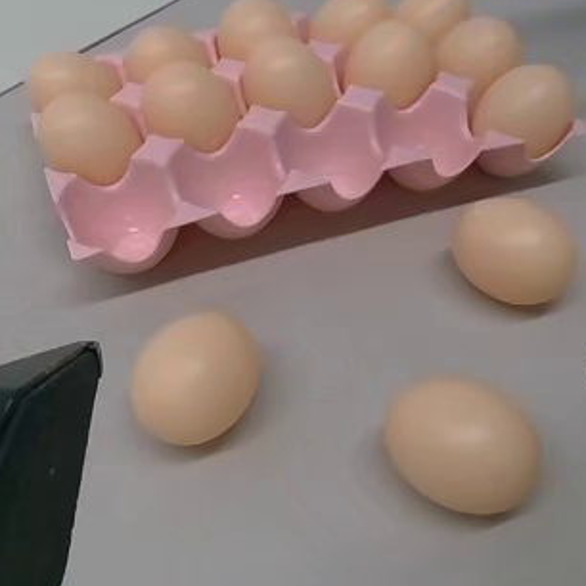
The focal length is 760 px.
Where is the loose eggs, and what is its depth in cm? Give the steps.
Location: (196, 378)
Edge pixels: (145, 430), (246, 328)
Size in pixels = sqrt((246 - 145)**2 + (430 - 328)**2) = 144 px
Actual size ~ 4.6 cm
Depth = focal length * actual size / size in pixels = 760 * 4.6 / 144 = 24.3 cm
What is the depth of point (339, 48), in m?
0.349
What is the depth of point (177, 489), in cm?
23.6
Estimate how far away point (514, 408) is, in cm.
22.4
